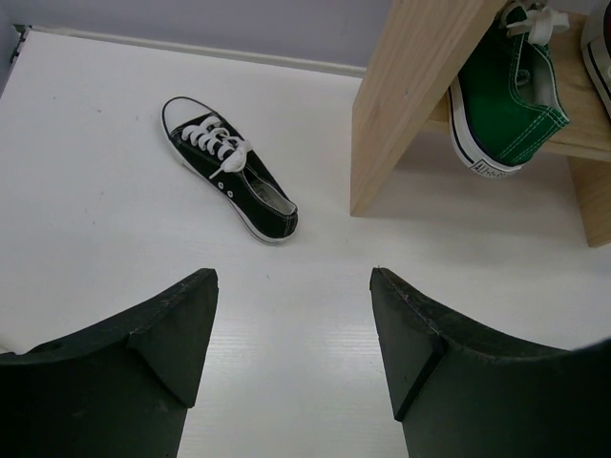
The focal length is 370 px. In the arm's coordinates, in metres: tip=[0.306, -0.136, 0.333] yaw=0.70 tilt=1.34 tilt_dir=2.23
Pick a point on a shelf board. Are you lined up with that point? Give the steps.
Shelf board: pixel (586, 137)
Where the gripper would land if it went straight down: (256, 364)
Offset right in the image ~ 0.297 m
Offset up in the image ~ 0.189 m
Image right, in the arm's axes = (cos(yaw), sin(yaw)) = (cos(0.70), sin(0.70)) = (0.765, 0.644)
Image up, in the arm's axes = (-sin(yaw), cos(yaw)) = (-0.644, 0.765)
Move = offset right * image right + offset up * image up = 0.297 * (0.765, 0.644) + 0.189 * (-0.644, 0.765) = (0.105, 0.336) m
Goal = tip + move = (0.306, -0.136) + (0.105, 0.336) = (0.411, 0.200) m
Length of the move = sqrt(0.105**2 + 0.336**2) = 0.352 m
Lined up (within 0.02 m)? 0.352 >= 0.02, so no
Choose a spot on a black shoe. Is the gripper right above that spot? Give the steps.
Black shoe: pixel (211, 148)
Where the gripper would land if it went straight down: (256, 364)
Offset right in the image ~ -0.072 m
Offset up in the image ~ 0.240 m
Image right, in the arm's axes = (cos(yaw), sin(yaw)) = (cos(0.70), sin(0.70)) = (0.765, 0.644)
Image up, in the arm's axes = (-sin(yaw), cos(yaw)) = (-0.644, 0.765)
Move = offset right * image right + offset up * image up = -0.072 * (0.765, 0.644) + 0.240 * (-0.644, 0.765) = (-0.210, 0.137) m
Goal = tip + move = (0.306, -0.136) + (-0.210, 0.137) = (0.096, 0.001) m
Length of the move = sqrt((-0.210)**2 + 0.137**2) = 0.251 m
Lined up (within 0.02 m)? 0.251 >= 0.02, so no
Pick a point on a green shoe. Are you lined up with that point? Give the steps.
Green shoe: pixel (506, 110)
Where the gripper would land if it went straight down: (256, 364)
Offset right in the image ~ 0.173 m
Offset up in the image ~ 0.164 m
Image right, in the arm's axes = (cos(yaw), sin(yaw)) = (cos(0.70), sin(0.70)) = (0.765, 0.644)
Image up, in the arm's axes = (-sin(yaw), cos(yaw)) = (-0.644, 0.765)
Move = offset right * image right + offset up * image up = 0.173 * (0.765, 0.644) + 0.164 * (-0.644, 0.765) = (0.027, 0.237) m
Goal = tip + move = (0.306, -0.136) + (0.027, 0.237) = (0.333, 0.101) m
Length of the move = sqrt(0.027**2 + 0.237**2) = 0.239 m
Lined up (within 0.02 m)? 0.239 >= 0.02, so no
